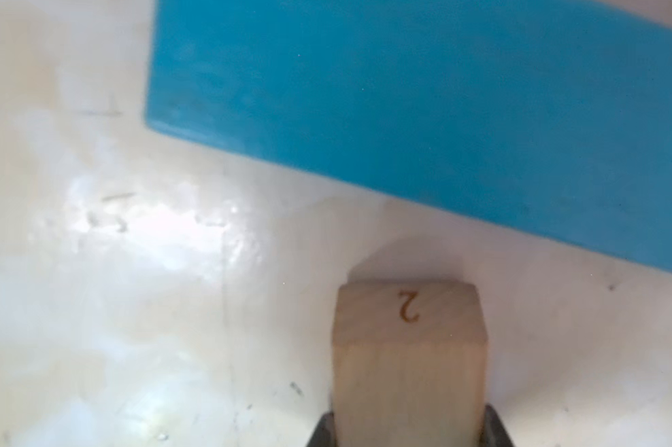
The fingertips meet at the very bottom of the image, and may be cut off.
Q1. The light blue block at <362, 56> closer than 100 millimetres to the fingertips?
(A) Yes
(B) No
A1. A

